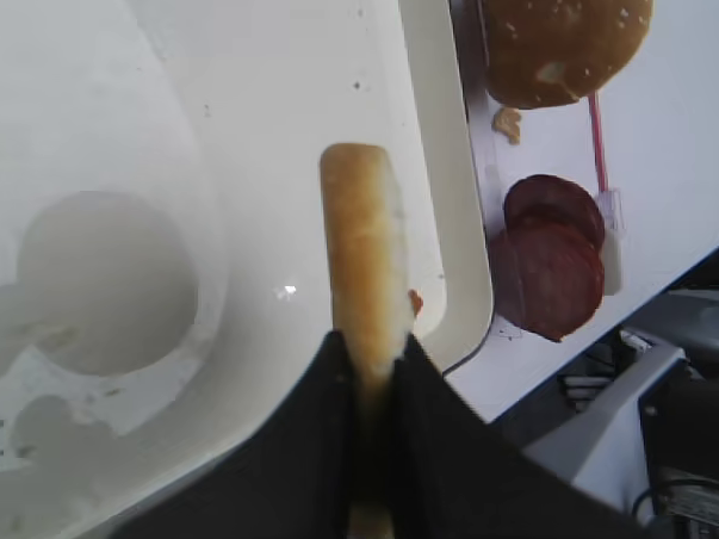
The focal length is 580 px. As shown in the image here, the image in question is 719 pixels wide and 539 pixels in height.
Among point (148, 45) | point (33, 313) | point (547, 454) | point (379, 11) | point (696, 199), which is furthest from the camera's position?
point (696, 199)

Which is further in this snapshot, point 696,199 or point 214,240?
point 696,199

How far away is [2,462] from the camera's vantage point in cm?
18.1

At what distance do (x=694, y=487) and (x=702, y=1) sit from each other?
17.45 inches

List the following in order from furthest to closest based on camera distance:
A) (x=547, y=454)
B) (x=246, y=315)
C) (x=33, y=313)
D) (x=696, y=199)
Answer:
(x=696, y=199)
(x=547, y=454)
(x=246, y=315)
(x=33, y=313)

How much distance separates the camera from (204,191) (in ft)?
0.72

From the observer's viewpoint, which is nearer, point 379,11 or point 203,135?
point 203,135

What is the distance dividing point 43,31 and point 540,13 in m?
0.20

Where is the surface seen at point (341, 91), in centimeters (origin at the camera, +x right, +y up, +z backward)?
(-0.8, 8.1, -26.1)

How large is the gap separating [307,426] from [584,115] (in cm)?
39.1

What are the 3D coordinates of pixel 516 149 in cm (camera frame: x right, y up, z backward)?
(9.7, 7.4, -35.6)

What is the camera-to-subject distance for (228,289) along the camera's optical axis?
0.23 meters

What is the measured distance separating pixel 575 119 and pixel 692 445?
23.7 cm

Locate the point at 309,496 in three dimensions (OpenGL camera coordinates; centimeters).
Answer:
(-0.5, -2.4, -6.4)

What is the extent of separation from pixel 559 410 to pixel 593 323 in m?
0.07

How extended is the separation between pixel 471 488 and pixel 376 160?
0.226 ft

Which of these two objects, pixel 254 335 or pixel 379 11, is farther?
pixel 379 11

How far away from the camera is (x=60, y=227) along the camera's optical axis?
18.8cm

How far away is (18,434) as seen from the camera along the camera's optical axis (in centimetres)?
18.4

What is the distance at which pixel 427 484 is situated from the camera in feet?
0.22

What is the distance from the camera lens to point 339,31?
0.853ft

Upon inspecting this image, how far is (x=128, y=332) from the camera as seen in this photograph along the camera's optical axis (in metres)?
0.20

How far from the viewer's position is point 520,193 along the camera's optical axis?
327 millimetres
